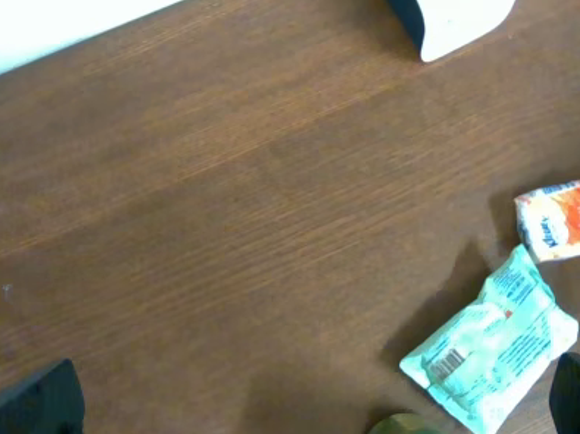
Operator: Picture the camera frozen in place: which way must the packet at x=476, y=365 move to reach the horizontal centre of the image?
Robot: left
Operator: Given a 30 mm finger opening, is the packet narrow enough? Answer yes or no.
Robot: no
